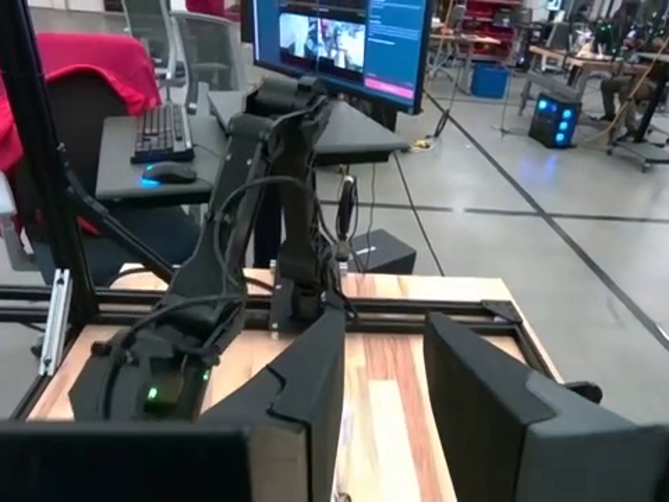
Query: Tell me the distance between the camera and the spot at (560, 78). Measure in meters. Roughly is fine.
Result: Approx. 5.5 meters
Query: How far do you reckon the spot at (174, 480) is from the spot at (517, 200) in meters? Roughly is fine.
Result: Approx. 3.9 meters
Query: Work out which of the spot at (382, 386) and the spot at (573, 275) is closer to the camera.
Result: The spot at (382, 386)
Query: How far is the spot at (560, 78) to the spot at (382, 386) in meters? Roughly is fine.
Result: Approx. 6.0 meters
